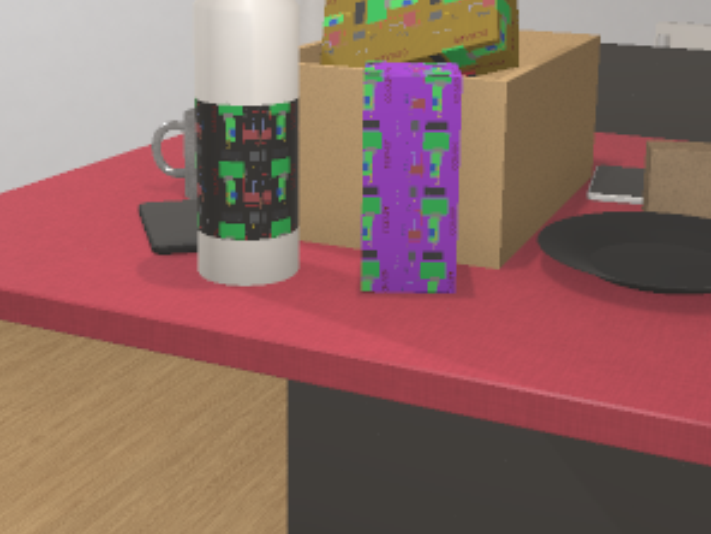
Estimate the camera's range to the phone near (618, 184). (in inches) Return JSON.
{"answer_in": 49.8}
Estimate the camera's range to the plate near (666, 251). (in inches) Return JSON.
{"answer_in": 41.1}
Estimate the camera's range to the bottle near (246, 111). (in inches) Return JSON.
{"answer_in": 35.9}
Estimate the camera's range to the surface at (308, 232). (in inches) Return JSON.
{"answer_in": 42.3}
